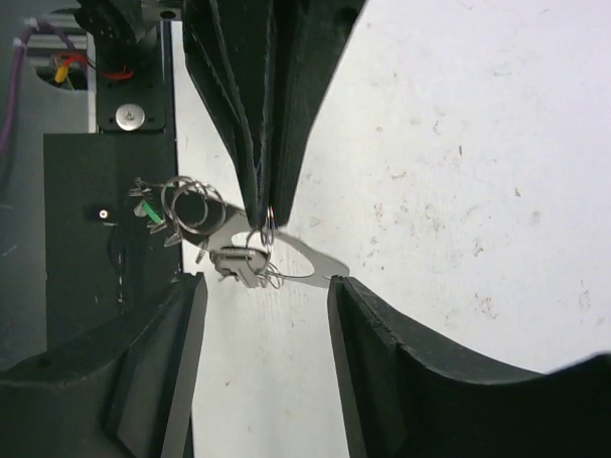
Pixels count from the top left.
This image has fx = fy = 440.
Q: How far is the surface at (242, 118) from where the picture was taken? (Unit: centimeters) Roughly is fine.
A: 14 cm
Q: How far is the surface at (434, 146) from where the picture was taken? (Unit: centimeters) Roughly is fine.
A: 55 cm
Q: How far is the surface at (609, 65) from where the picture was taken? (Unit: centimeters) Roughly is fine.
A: 65 cm
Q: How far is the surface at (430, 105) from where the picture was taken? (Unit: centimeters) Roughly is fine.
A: 56 cm
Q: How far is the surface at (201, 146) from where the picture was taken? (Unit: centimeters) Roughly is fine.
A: 47 cm
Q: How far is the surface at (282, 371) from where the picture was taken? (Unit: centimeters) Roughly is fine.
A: 46 cm
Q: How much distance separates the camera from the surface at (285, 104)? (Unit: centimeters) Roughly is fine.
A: 14 cm
